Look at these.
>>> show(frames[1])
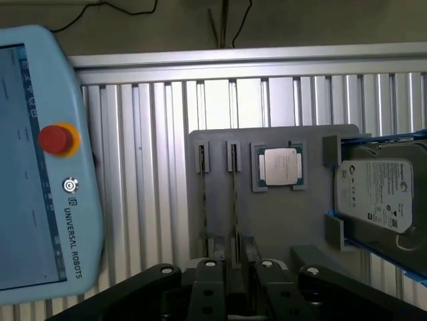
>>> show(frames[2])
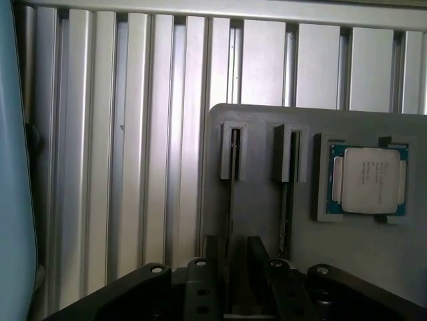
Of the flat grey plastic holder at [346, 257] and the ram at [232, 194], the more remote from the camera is the flat grey plastic holder.
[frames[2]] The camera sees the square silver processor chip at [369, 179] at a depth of 167 mm.
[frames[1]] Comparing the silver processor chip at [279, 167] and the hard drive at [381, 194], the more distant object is the silver processor chip.
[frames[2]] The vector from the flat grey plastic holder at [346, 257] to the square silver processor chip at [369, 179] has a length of 57 mm.
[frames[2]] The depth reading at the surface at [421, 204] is 182 mm.
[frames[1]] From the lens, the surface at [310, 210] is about 316 mm away.
